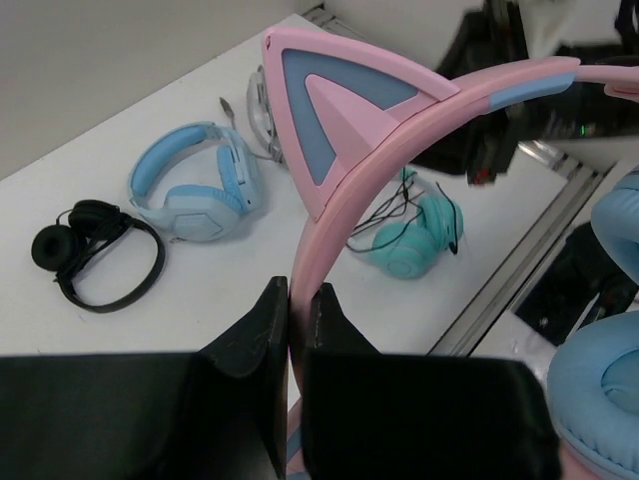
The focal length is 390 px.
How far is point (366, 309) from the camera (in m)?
0.56
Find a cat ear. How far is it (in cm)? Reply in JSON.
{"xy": [340, 92], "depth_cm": 10.2}
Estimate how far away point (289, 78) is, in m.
0.10
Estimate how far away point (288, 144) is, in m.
0.11
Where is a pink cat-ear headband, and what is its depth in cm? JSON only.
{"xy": [357, 109], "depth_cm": 10.3}
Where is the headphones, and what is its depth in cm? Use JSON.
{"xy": [198, 212], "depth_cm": 53.1}
